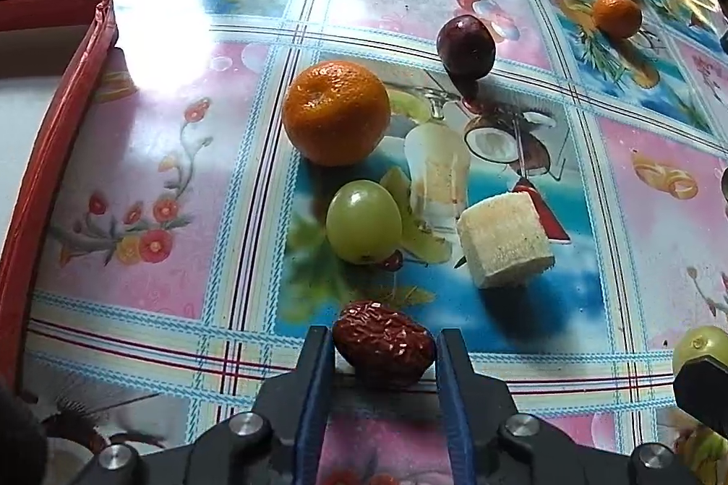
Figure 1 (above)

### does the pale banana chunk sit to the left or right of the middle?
right

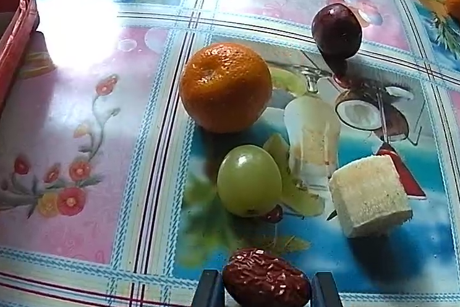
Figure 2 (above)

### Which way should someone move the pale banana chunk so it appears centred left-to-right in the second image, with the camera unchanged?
left

